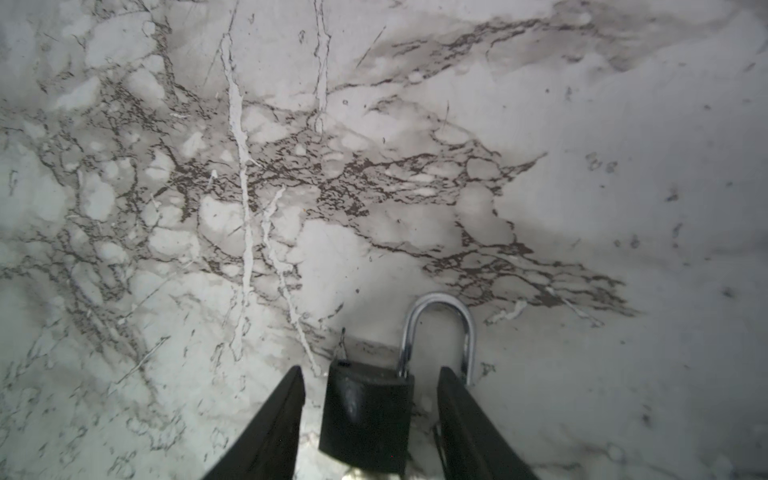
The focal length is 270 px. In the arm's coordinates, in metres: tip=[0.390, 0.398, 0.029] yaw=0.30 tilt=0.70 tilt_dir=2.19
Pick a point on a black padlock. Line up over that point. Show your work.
Black padlock: pixel (369, 394)
Going straight down, the gripper lands at: (370, 382)
Offset right in the picture: about -0.001 m
Offset up in the picture: about -0.003 m
Picture right, in the arm's axes = (cos(yaw), sin(yaw)) = (cos(0.30), sin(0.30)) = (0.955, 0.296)
Picture up, in the arm's axes = (-sin(yaw), cos(yaw)) = (-0.296, 0.955)
Move = offset right * picture right + offset up * picture up = -0.001 * (0.955, 0.296) + (-0.003) * (-0.296, 0.955) = (0.000, -0.003) m
New position = tip + move = (0.390, 0.398) + (0.000, -0.003) = (0.390, 0.395) m
Distance to move = sqrt(0.000^2 + (-0.003)^2) = 0.003 m
Already lined up (within 0.02 m)? 0.003 < 0.02, so yes
